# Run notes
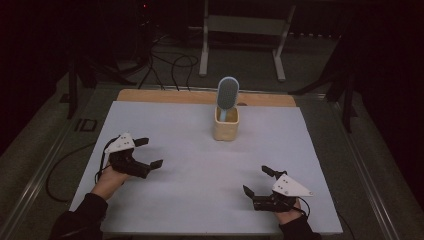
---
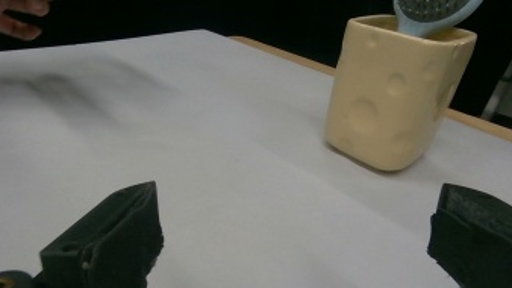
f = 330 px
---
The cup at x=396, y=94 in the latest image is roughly 95 mm across.
